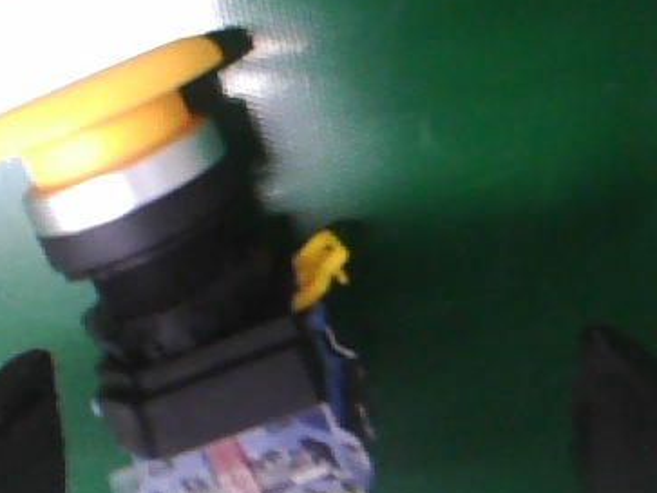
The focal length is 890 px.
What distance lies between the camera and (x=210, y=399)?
123 mm

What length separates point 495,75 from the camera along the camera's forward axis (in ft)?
0.455

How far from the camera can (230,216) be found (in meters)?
0.127

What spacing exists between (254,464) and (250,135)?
0.050 m

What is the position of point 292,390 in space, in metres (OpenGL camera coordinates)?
(-0.005, -0.019, -0.123)

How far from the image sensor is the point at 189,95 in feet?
0.459

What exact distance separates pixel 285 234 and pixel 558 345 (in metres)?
0.048

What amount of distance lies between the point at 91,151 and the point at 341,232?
0.150 ft

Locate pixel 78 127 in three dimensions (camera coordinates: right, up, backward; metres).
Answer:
(-0.032, 0.015, -0.113)

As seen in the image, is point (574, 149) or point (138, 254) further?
point (574, 149)

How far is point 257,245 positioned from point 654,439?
60mm

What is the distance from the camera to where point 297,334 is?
0.124m

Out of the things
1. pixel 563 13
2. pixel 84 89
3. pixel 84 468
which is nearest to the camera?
pixel 84 89

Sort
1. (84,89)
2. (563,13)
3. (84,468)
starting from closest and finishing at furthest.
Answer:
(84,89) → (563,13) → (84,468)

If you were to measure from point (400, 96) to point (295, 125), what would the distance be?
0.017m

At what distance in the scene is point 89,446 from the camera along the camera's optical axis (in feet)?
0.512

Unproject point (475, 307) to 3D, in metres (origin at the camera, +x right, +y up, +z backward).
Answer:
(0.024, -0.010, -0.148)

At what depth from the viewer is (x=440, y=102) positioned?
140 mm

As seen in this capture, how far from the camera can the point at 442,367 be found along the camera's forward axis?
15.1 cm

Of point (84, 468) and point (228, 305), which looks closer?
point (228, 305)

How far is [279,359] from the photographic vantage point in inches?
4.80

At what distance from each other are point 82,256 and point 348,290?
4.6 cm
